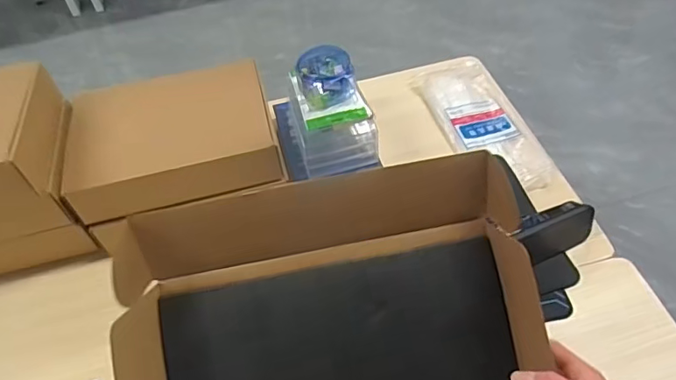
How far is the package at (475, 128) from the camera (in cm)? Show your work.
Edge pixels: (438, 68), (529, 191)
Real size ≈ 32.4 cm
Apparent size = √((529 - 438)² + (191 - 68)²) = 153 px
Focal length ≈ 510 px
Distance from the camera = focal length × real size / apparent size = 510 × 32.4 / 153 = 108.0 cm
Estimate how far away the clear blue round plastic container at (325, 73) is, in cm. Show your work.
Edge pixels: (316, 46), (335, 105)
Real size ≈ 11.9 cm
Apparent size = √((335 - 316)² + (105 - 46)²) = 62 px
Distance from the camera = focal length × real size / apparent size = 510 × 11.9 / 62 = 97.9 cm
